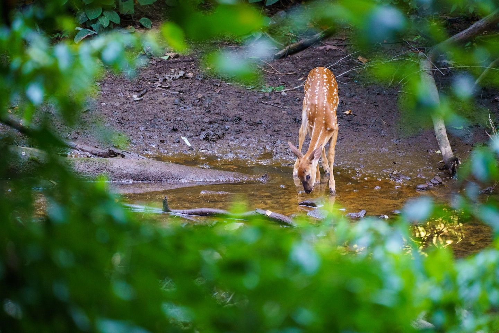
Question: Let me know the depth of the submerged log at (127, 170).
[a] 362 centimeters [b] 208 centimeters
Answer: a

